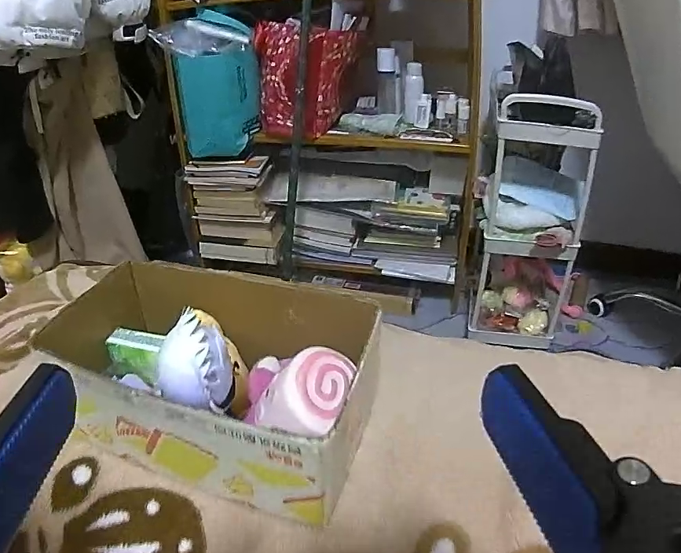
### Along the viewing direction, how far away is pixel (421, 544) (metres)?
~0.316 metres

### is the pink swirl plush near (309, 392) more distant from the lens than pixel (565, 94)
no

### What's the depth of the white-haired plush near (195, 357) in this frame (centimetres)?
~27.9 centimetres

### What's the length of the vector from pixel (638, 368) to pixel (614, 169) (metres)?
~0.920 metres

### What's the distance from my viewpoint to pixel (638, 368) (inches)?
~17.8 inches

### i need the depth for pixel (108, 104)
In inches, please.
~39.9 inches

